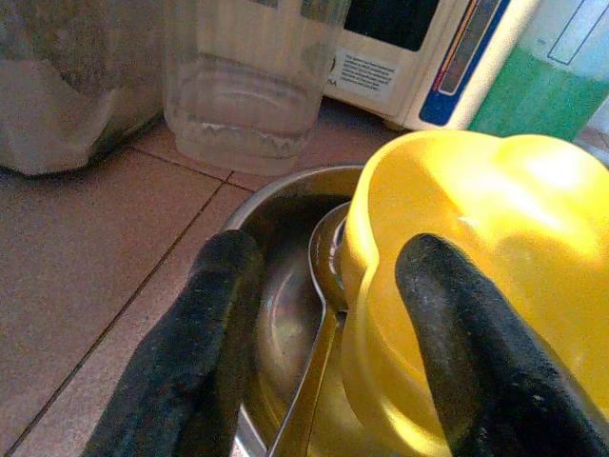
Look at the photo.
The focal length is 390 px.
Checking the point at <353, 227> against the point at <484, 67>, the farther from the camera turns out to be the point at <484, 67>.
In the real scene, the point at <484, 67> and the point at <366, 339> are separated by 18 cm, point to point.
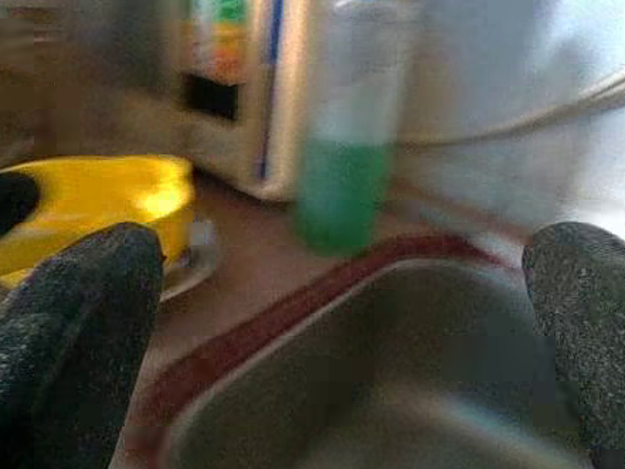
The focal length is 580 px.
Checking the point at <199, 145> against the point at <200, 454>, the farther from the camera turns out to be the point at <199, 145>.
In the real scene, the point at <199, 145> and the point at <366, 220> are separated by 15 cm, point to point.
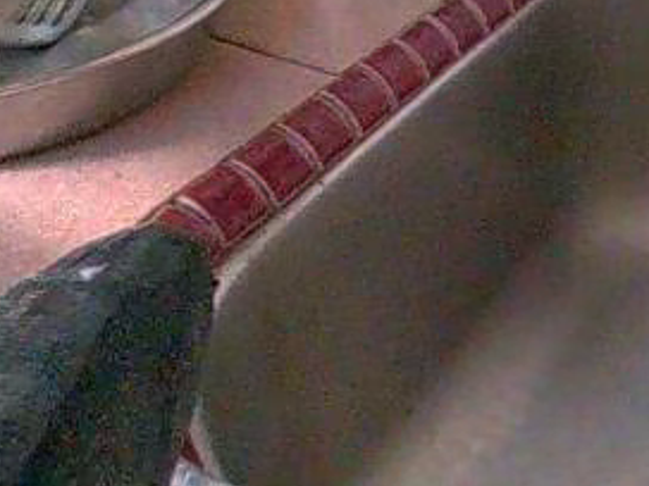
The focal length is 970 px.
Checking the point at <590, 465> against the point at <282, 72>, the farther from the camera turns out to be the point at <590, 465>.
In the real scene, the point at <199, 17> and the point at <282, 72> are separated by 4 cm, point to point.
